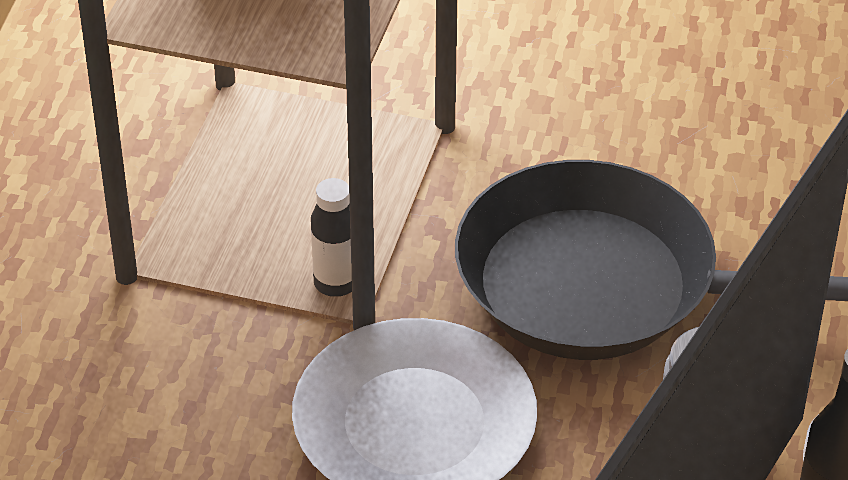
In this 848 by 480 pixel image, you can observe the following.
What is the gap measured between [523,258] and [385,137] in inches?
8.31

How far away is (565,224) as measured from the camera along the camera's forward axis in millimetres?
2149

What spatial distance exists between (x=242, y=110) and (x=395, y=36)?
0.195 metres

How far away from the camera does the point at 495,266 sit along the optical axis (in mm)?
2109

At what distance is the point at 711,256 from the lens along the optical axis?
206.5cm

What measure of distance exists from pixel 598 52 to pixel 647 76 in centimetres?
6.1

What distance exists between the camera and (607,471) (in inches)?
54.16

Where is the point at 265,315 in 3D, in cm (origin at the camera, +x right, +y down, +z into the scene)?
(-14.6, 6.9, 207.0)

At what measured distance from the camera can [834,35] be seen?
2351 mm

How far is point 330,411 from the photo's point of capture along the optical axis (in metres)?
1.978

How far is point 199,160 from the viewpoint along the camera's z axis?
220.7 centimetres

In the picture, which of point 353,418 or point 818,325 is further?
point 353,418

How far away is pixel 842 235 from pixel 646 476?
2.485ft

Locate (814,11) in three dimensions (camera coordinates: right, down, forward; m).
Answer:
(0.412, -0.241, 2.379)

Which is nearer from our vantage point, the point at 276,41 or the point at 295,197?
the point at 276,41

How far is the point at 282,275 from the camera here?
2.098 m

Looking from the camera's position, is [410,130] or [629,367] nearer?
[629,367]
